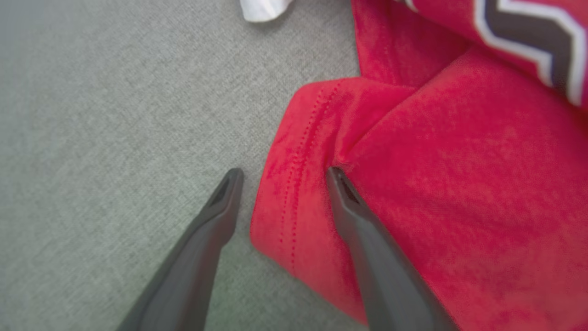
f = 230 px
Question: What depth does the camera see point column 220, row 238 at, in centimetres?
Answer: 8 cm

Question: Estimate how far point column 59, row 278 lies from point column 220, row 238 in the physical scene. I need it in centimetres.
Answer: 9 cm

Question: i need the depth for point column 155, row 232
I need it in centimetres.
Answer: 9 cm

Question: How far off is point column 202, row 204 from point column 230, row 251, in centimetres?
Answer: 2 cm

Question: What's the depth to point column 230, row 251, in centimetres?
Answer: 9 cm

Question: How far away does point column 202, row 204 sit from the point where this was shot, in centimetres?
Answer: 9 cm

